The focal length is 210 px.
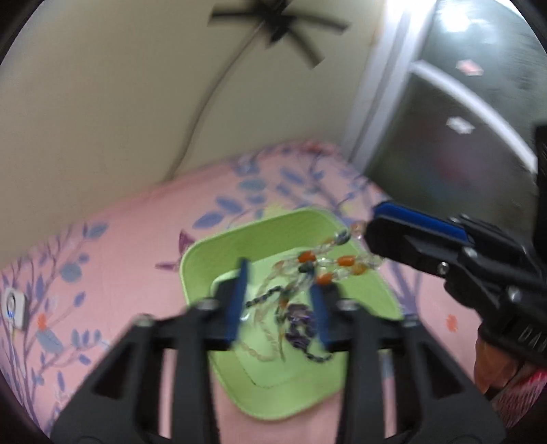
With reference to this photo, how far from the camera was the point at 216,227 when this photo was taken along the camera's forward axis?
266mm

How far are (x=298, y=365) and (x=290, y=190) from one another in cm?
25.1

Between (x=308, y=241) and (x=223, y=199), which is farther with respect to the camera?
(x=223, y=199)

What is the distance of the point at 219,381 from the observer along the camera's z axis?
11.4cm

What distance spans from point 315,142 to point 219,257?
1.006ft

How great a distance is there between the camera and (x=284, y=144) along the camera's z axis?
0.377 meters

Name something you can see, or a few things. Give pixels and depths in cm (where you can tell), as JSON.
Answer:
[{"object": "pink bed sheet", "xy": [130, 246], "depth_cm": 22.4}, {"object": "dark chain", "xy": [301, 326]}, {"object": "white charger", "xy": [12, 307]}, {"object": "green tray", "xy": [191, 260], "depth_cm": 18.0}, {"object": "glass door", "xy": [462, 143]}]

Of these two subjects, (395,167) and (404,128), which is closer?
(404,128)

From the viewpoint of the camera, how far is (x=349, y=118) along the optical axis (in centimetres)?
42.9

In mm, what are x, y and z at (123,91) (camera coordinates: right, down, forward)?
(-167, -137, 155)

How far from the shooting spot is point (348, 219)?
304mm

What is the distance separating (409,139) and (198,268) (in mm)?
448

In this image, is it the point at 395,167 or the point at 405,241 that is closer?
the point at 405,241

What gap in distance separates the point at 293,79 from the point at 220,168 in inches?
7.28

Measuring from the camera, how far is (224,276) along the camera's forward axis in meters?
0.217

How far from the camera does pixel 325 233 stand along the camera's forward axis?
0.235m

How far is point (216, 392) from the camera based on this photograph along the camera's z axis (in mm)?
140

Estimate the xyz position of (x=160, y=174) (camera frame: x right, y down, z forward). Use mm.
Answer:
(-169, -61, 271)
